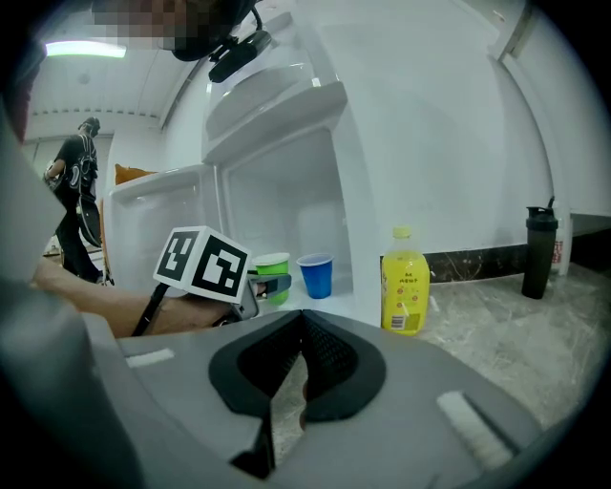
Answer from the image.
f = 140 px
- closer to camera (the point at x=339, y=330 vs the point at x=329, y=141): the point at x=339, y=330
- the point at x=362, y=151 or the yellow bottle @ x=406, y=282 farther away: the yellow bottle @ x=406, y=282
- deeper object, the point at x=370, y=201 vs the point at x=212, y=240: the point at x=370, y=201
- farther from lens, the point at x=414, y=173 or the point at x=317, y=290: the point at x=414, y=173
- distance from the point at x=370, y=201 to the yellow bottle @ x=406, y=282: 5.1 in
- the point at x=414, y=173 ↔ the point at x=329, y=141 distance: 11.8 in
